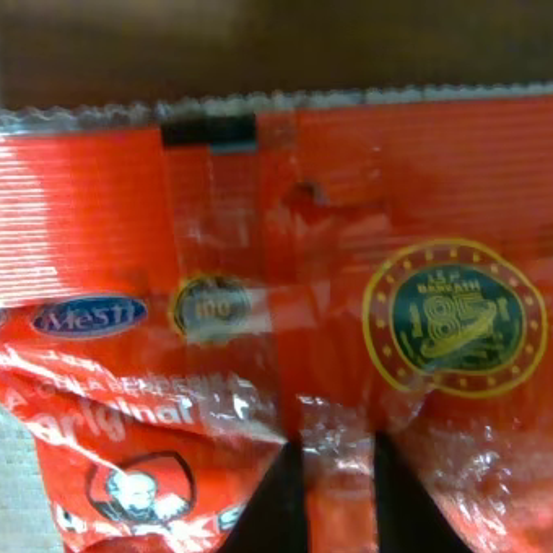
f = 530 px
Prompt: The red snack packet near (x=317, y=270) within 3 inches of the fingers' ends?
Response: yes

